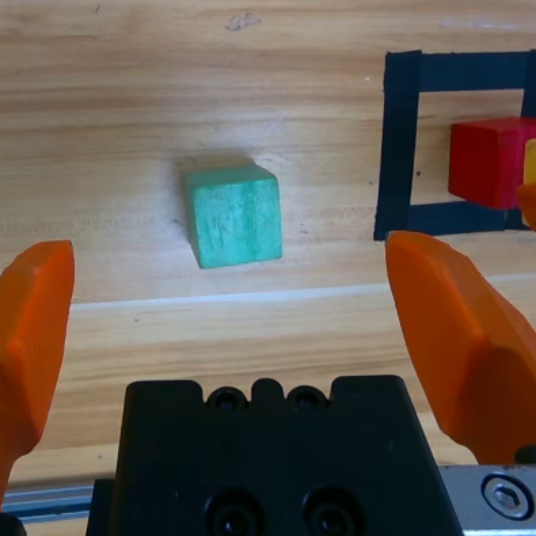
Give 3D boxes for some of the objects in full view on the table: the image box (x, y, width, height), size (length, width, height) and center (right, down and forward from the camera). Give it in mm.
green wooden cube: [185, 164, 97, 105]; [43, 43, 41]; [-20, -29, 268] mm

